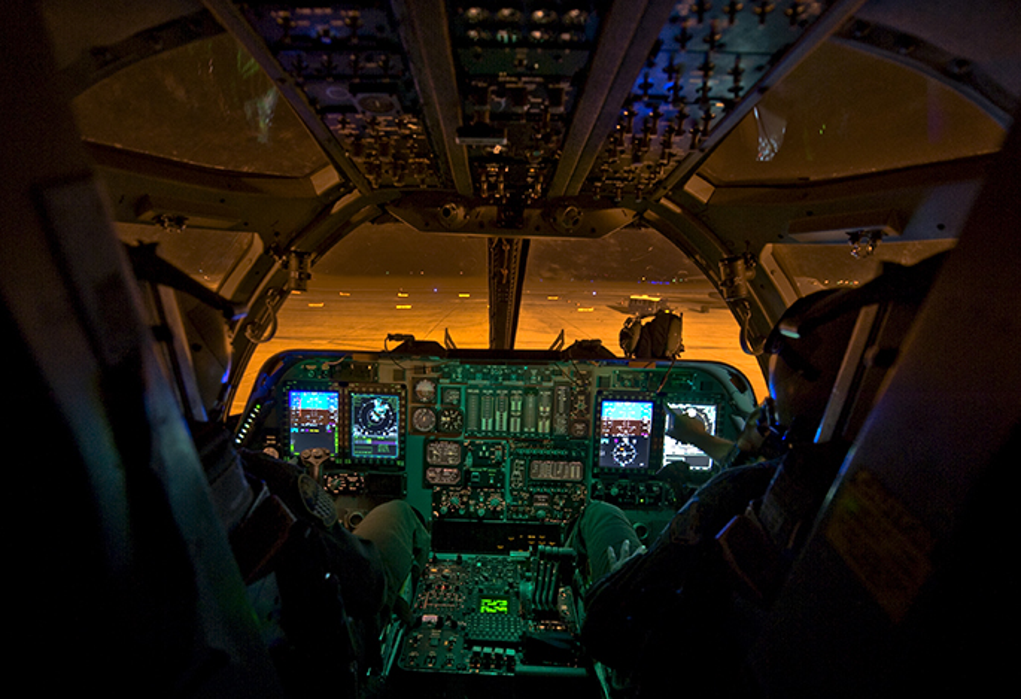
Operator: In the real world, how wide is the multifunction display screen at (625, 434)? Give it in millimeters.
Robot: 163 mm
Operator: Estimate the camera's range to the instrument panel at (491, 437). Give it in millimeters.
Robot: 1847 mm
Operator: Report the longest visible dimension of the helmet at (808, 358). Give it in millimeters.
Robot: 242 mm
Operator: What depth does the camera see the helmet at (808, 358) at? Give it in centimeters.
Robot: 92.4 cm
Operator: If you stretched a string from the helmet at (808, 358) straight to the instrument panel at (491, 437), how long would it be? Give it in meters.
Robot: 1.104 m
